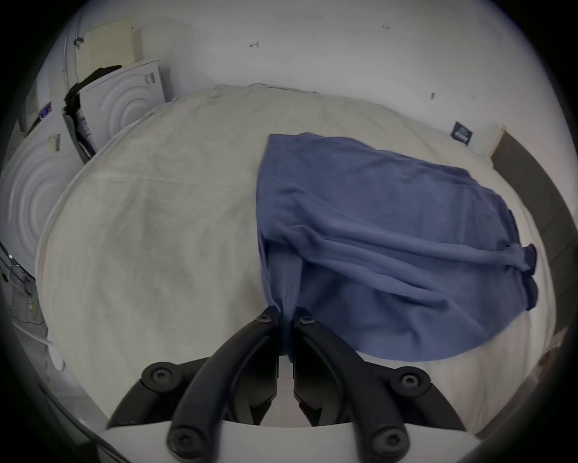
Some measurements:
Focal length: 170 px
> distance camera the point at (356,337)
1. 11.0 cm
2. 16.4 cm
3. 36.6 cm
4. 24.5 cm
1
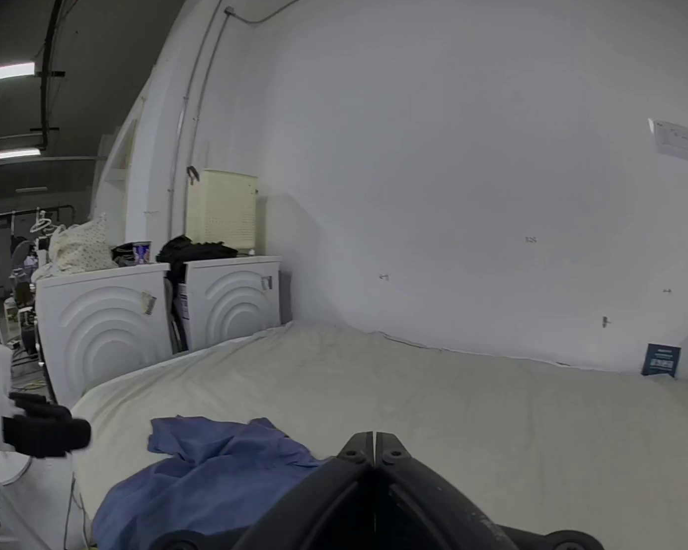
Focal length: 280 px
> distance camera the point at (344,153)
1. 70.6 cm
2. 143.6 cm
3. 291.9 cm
2
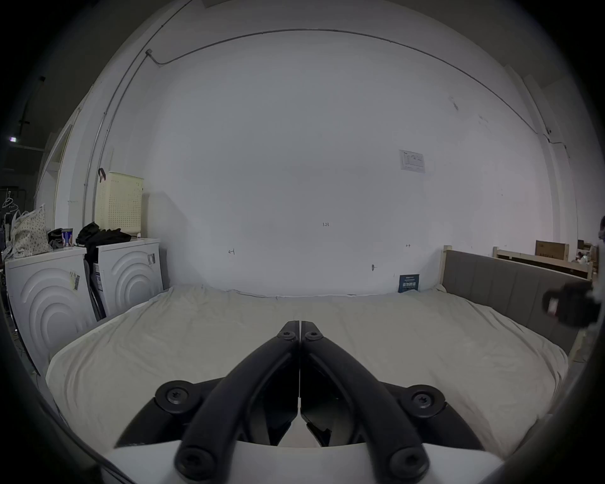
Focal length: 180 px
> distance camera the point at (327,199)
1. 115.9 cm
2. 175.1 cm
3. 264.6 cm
1
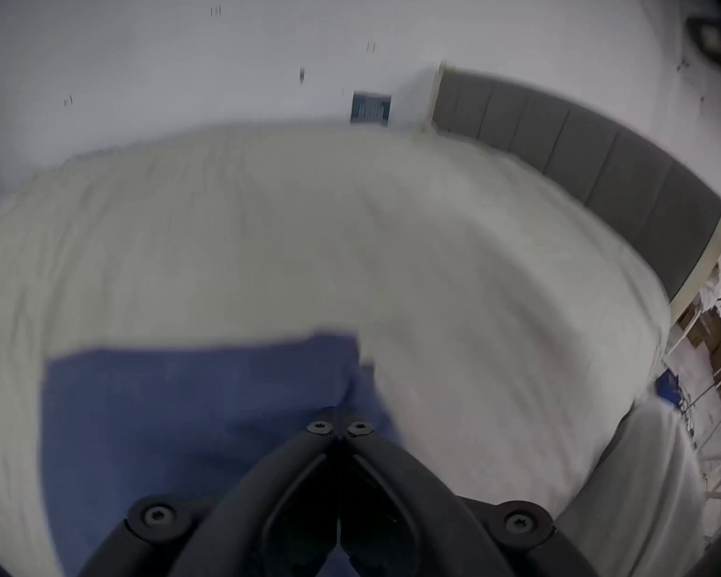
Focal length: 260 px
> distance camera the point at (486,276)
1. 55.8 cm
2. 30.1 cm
2
